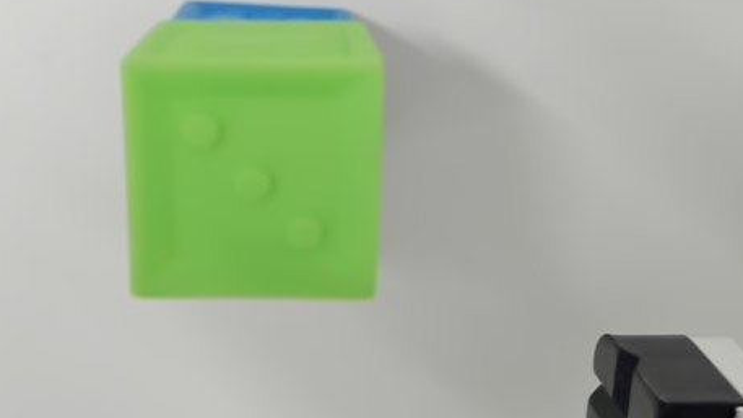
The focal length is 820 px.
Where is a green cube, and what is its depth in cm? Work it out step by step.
Pixel: (249, 163)
Edge pixels: (126, 155), (382, 158)
Size in pixels = sqrt((382 - 126)^2 + (158 - 155)^2) = 256 px
Real size ≈ 5.3 cm
Depth = focal length * real size / size in pixels = 820 * 5.3 / 256 = 17.0 cm
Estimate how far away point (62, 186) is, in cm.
28.1
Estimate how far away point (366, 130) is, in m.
0.17
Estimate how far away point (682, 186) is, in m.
0.28
